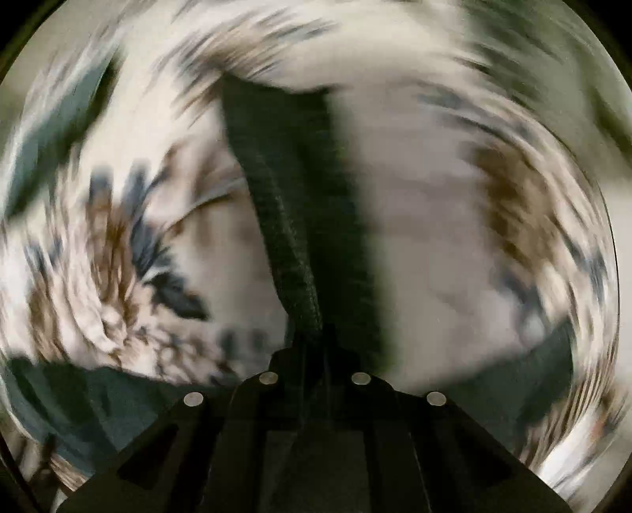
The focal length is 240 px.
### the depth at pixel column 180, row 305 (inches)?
Its depth is about 5.4 inches.

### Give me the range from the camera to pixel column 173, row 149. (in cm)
Roughly 14.1 centimetres.

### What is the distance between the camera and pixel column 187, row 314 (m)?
Looks like 0.138 metres.

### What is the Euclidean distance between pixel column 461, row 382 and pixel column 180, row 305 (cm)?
Approximately 19.2 centimetres.

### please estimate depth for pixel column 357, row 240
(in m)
Pixel column 357, row 240 sits about 0.136 metres away.

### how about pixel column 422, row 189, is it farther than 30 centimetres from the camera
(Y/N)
N.

